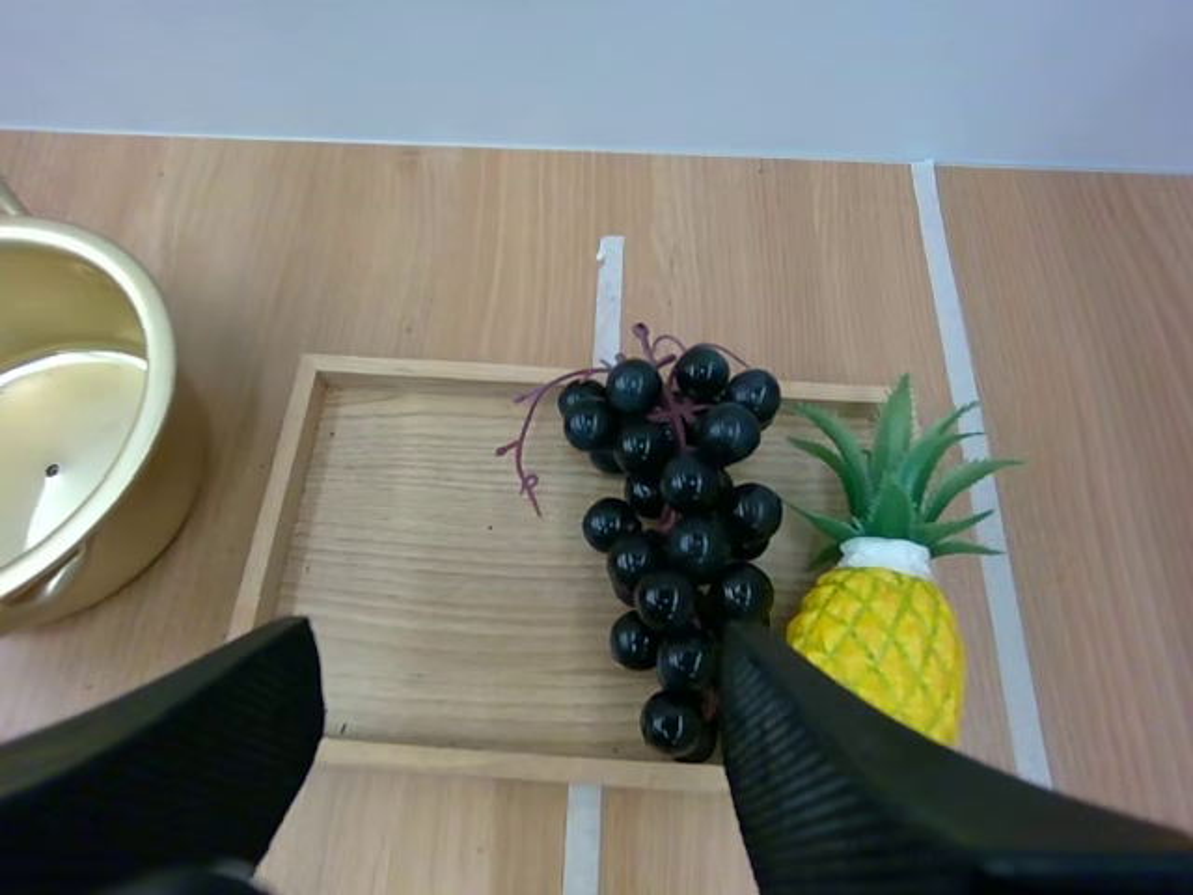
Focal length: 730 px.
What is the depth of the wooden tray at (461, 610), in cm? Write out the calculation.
True size ~ 15.9 cm
Edges: (472, 773), (501, 366)
Size in pixels = sqrt((501 - 472)**2 + (773 - 366)**2) = 408 px
Depth = focal length * true size / size in pixels = 730 * 15.9 / 408 = 28.4 cm
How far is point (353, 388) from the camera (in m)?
0.318
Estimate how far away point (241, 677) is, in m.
0.093
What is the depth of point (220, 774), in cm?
8.8
